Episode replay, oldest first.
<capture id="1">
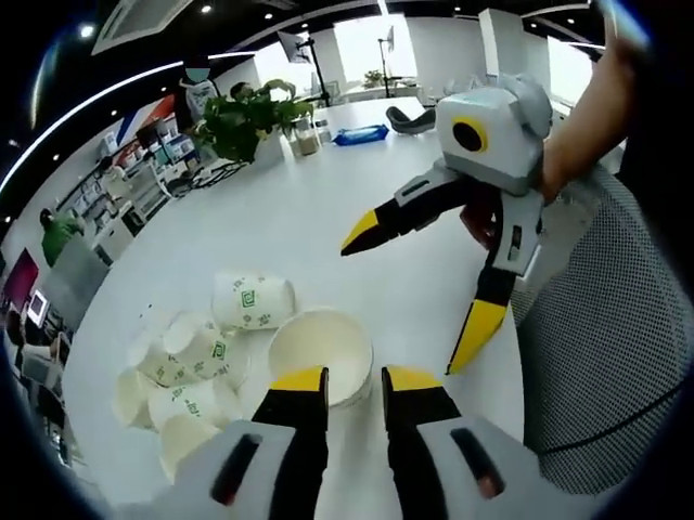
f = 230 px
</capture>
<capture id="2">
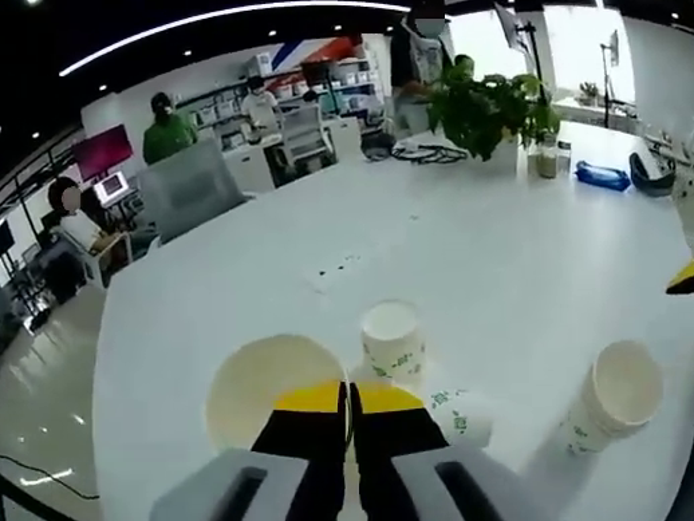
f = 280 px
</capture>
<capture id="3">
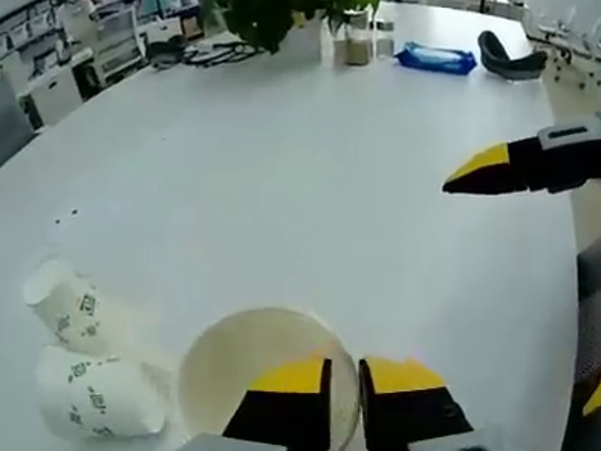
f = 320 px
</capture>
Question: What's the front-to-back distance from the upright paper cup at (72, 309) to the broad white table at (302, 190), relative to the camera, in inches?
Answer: 6.0 inches

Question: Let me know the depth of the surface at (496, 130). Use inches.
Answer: 15.6 inches

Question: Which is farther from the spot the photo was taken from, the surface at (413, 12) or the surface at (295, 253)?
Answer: the surface at (413, 12)

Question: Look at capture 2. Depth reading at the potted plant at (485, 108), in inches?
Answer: 21.0 inches

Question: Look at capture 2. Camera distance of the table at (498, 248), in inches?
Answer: 16.4 inches

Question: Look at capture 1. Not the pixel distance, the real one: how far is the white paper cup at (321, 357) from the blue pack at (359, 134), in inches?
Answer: 26.5 inches

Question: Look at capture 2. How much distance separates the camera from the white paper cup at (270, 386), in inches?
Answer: 5.0 inches

